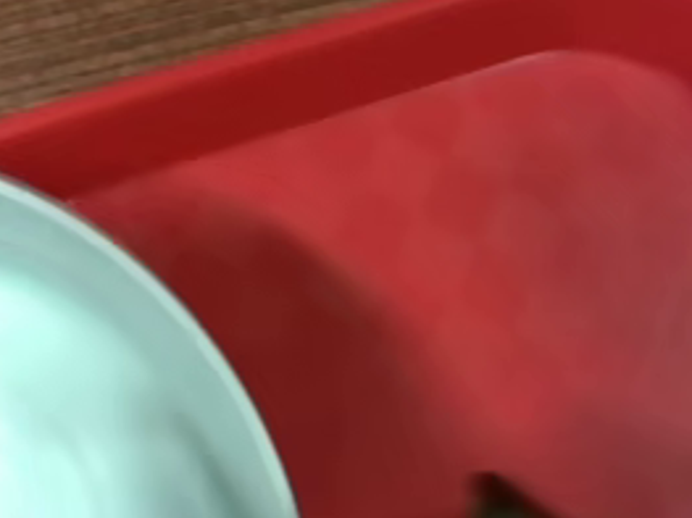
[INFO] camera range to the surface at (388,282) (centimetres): 16.4
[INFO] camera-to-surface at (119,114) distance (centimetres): 14.7
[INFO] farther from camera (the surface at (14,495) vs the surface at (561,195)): surface at (561,195)
